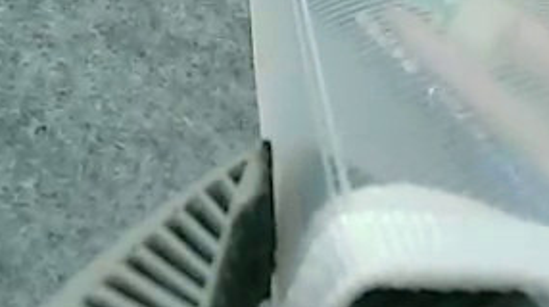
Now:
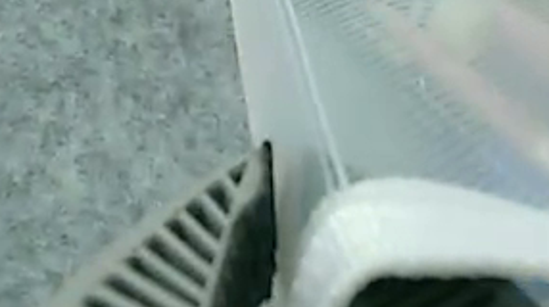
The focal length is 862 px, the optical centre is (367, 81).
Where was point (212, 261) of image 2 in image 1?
on the gripper
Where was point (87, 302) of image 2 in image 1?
on the gripper
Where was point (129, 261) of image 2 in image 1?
on the gripper
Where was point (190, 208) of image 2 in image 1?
on the gripper
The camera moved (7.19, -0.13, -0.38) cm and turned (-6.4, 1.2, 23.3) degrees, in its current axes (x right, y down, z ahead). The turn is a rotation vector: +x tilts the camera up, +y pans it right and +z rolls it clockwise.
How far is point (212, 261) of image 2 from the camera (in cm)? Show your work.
Same point in image 1: it moves with the camera, so can't triangulate
Estimated depth ~ 10.8 cm
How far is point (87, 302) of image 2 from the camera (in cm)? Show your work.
Same point in image 1: it moves with the camera, so can't triangulate
Estimated depth ~ 9.8 cm
